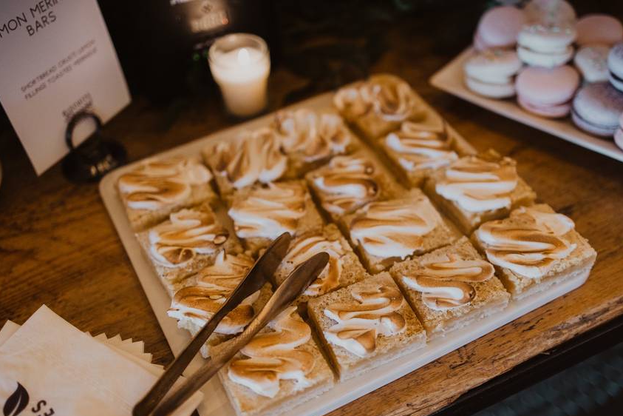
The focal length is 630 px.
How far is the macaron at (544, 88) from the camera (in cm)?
48.9
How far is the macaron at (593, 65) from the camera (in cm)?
48.8
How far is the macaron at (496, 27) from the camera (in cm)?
52.9
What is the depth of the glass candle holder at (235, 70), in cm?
51.1
